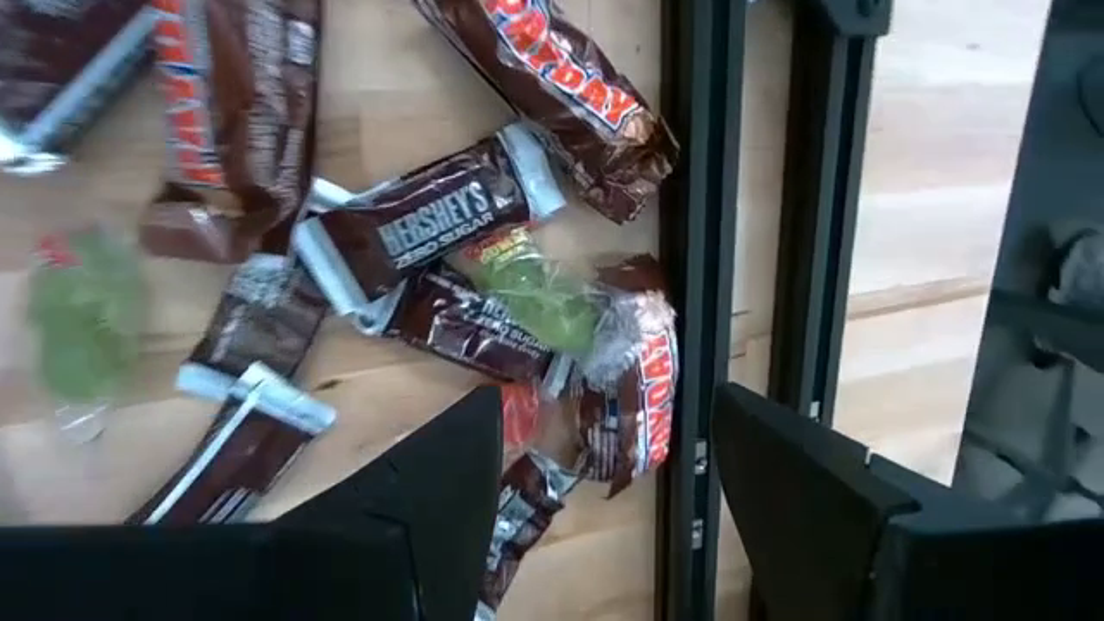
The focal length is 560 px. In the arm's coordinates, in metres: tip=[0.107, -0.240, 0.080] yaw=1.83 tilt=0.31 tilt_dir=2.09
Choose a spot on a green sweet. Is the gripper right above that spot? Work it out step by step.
Green sweet: pixel (539, 302)
Spot straight below the gripper: (524, 303)
Error right in the image ≈ 0.004 m
Error up in the image ≈ 0.000 m
Image right, in the arm's axes = (cos(yaw), sin(yaw)) = (cos(1.83), sin(1.83)) = (-0.256, 0.967)
Image up, in the arm's axes = (-sin(yaw), cos(yaw)) = (-0.967, -0.256)
Move = error right * image right + error up * image up = 0.004 * (-0.256, 0.967) + 0.000 * (-0.967, -0.256) = (-0.001, 0.004) m
Target = tip + move = (0.107, -0.240) + (-0.001, 0.004) = (0.106, -0.236) m
Distance to move = sqrt((-0.001)^2 + 0.004^2) = 0.004 m
Lined up (within 0.02 m)? 0.004 < 0.02, so yes
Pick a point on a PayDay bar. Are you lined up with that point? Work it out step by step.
PayDay bar: pixel (556, 73)
Spot straight below the gripper: (524, 303)
Error right in the image ≈ 0.010 m
Error up in the image ≈ 0.069 m
Image right, in the arm's axes = (cos(yaw), sin(yaw)) = (cos(1.83), sin(1.83)) = (-0.256, 0.967)
Image up, in the arm's axes = (-sin(yaw), cos(yaw)) = (-0.967, -0.256)
Move = error right * image right + error up * image up = 0.010 * (-0.256, 0.967) + 0.069 * (-0.967, -0.256) = (-0.069, -0.008) m
Target = tip + move = (0.107, -0.240) + (-0.069, -0.008) = (0.038, -0.248) m
Distance to move = sqrt((-0.069)^2 + (-0.008)^2) = 0.069 m
Lined up (within 0.02 m)? 0.069 >= 0.02, so no
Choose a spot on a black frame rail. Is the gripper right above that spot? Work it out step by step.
Black frame rail: pixel (692, 259)
Spot straight below the gripper: (524, 303)
Error right in the image ≈ 0.060 m
Error up in the image ≈ 0.011 m
Image right, in the arm's axes = (cos(yaw), sin(yaw)) = (cos(1.83), sin(1.83)) = (-0.256, 0.967)
Image up, in the arm's axes = (-sin(yaw), cos(yaw)) = (-0.967, -0.256)
Move = error right * image right + error up * image up = 0.060 * (-0.256, 0.967) + 0.011 * (-0.967, -0.256) = (-0.026, 0.055) m
Target = tip + move = (0.107, -0.240) + (-0.026, 0.055) = (0.081, -0.185) m
Distance to move = sqrt((-0.026)^2 + 0.055^2) = 0.061 m
Lined up (within 0.02 m)? 0.061 >= 0.02, so no
